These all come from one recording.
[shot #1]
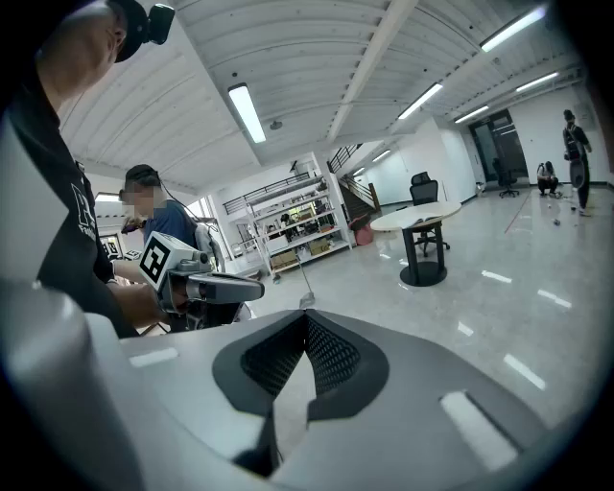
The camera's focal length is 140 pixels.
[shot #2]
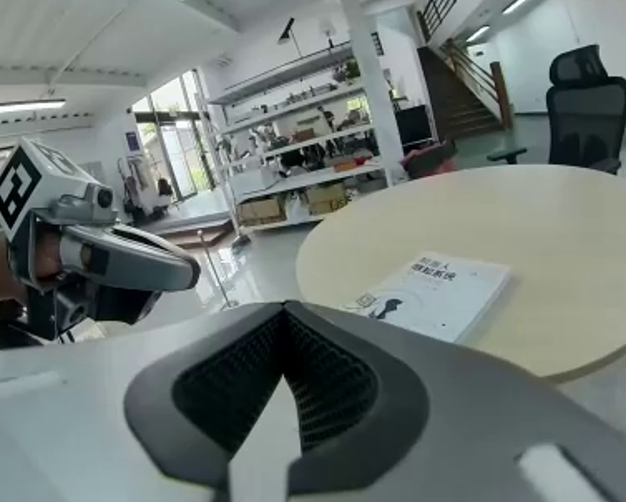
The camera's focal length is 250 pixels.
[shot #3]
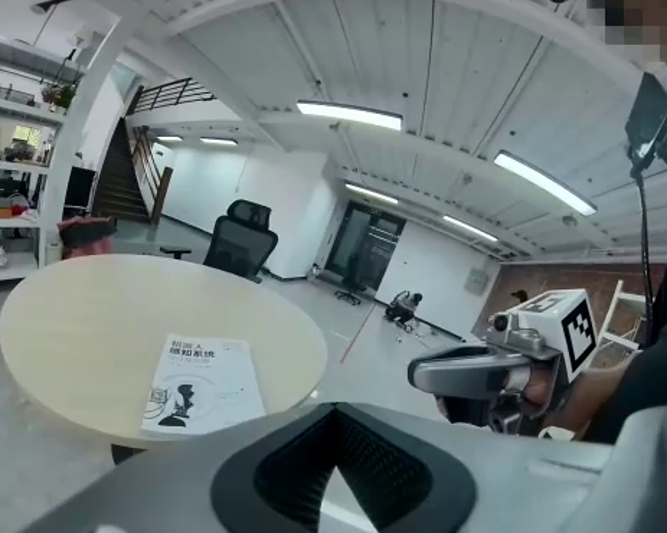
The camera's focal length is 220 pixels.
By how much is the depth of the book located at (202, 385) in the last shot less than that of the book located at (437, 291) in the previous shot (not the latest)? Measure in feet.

0.4 ft

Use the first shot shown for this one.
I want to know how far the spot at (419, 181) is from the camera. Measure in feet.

6.4 ft

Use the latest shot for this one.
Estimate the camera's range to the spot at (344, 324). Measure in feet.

11.1 ft

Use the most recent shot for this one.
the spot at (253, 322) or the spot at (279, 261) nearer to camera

the spot at (253, 322)

